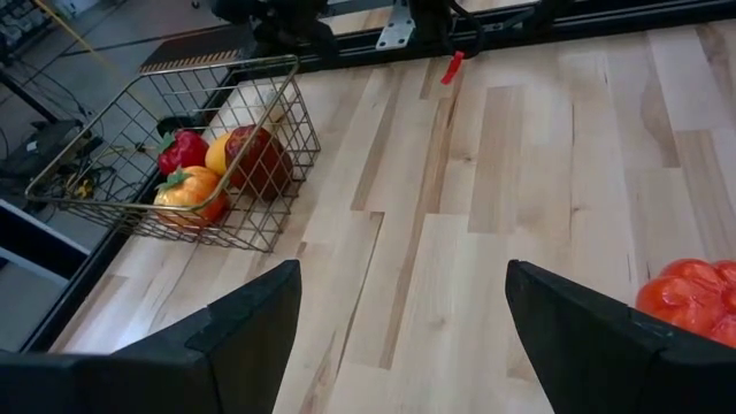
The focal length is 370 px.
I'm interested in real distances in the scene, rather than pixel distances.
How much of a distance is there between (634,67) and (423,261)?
13.03 inches

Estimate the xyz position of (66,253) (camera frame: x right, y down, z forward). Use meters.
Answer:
(-1.219, 0.172, 1.472)

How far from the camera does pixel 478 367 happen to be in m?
0.280

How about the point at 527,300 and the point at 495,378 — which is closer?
the point at 527,300

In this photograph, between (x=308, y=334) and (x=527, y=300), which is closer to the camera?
(x=527, y=300)

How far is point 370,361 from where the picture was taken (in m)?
0.307

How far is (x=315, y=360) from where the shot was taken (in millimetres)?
321

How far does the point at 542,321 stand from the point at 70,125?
3572 millimetres

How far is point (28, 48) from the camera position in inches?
173.81

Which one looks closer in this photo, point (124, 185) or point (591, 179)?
point (591, 179)

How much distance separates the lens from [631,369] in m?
0.062

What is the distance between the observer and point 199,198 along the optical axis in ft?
1.402

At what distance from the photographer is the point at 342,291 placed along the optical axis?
354 mm

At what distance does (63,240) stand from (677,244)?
1.880 metres

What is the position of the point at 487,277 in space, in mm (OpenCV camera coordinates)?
(99, 58, 319)

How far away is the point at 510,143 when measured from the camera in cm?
40.2

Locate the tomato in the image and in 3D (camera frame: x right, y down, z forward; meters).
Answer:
(690, 296), at (0.189, 0.051, 0.218)

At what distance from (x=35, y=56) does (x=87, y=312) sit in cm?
554.3
